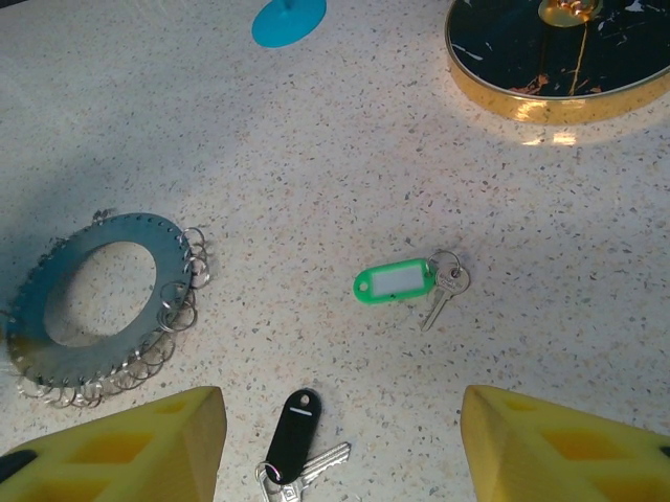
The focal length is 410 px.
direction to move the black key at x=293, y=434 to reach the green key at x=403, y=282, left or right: right
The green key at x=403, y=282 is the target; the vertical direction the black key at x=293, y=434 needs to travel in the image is up.
